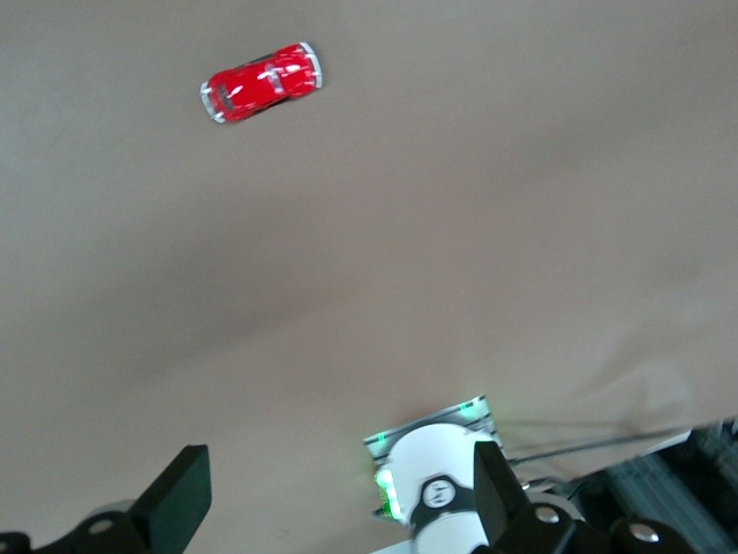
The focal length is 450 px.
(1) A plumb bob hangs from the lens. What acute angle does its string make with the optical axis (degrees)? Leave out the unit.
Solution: 26
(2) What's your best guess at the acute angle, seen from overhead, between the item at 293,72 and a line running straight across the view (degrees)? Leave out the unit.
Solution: 20
